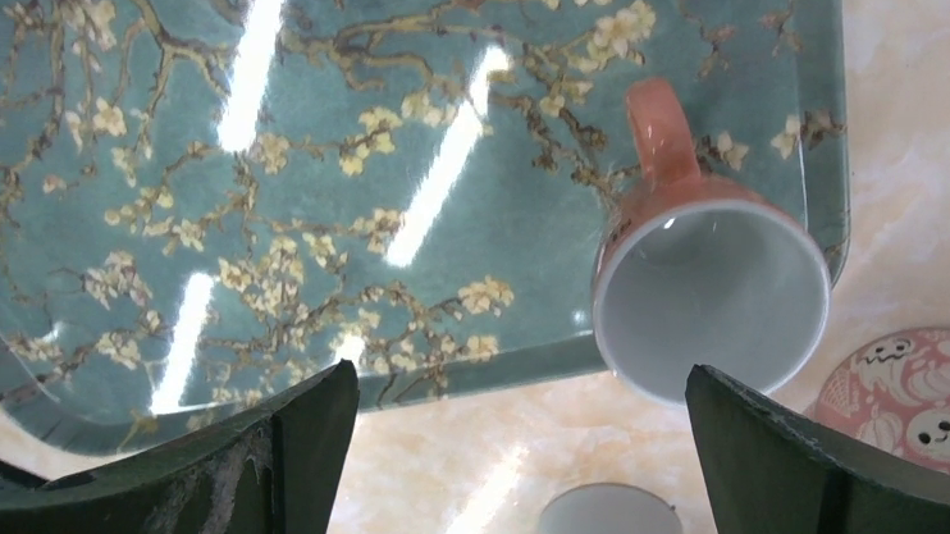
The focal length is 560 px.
Q1. How far should the hand move laterally to line up with the tray at pixel <315, 168>?
1) 9.3cm to the right
2) 9.3cm to the left
A1. 2

Q2. What direction, left or right, puts the gripper in line with the mug at pixel <711, 277>?
1) right
2) left
A2. 1

Q3. find the forward offset of the tray at pixel <315, 168> from the fingertips along the gripper's pointing direction
1) 12.1cm
2) 22.1cm
3) 40.7cm
A3. 1

Q4. How far off is the mug at pixel <711, 277> from whoever took this picture?
1) 50.4cm
2) 24.0cm
3) 105.8cm
A4. 2

